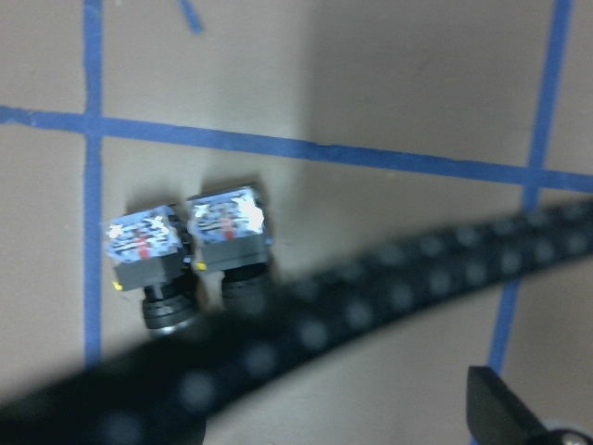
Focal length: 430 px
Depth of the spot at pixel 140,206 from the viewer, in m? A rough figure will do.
~0.24 meters
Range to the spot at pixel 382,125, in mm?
~231 millimeters
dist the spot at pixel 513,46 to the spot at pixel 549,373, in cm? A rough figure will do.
~19 centimeters
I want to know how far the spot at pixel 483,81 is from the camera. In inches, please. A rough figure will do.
~9 inches
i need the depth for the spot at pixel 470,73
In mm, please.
~227 millimeters
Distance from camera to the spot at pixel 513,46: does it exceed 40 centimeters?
no
